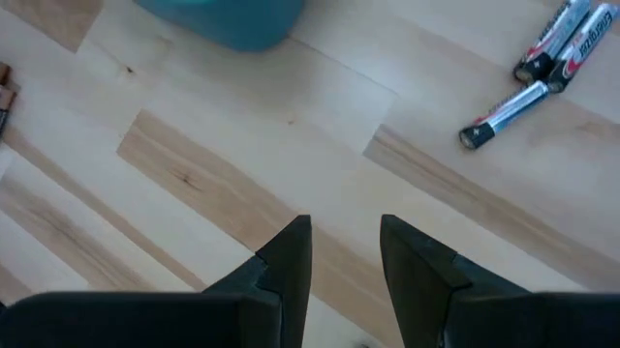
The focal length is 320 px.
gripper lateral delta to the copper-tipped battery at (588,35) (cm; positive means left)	-13.8
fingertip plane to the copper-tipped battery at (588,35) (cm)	9.0
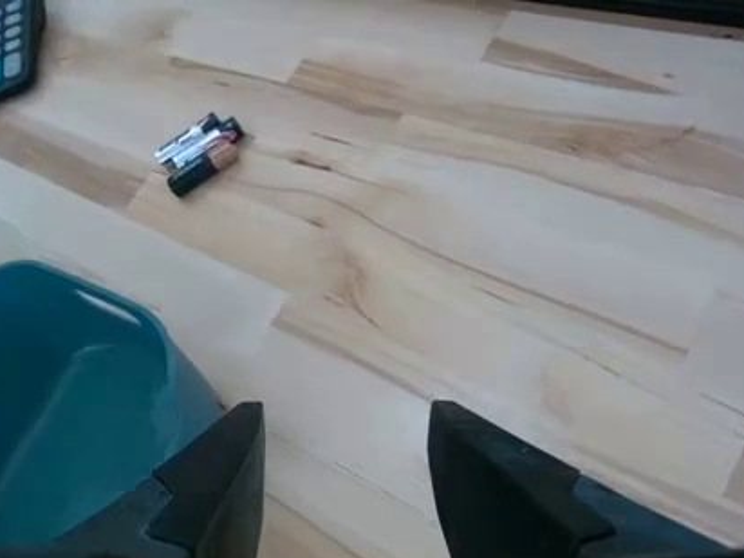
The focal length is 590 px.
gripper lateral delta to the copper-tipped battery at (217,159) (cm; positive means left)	+5.7
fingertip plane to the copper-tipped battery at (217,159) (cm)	30.4
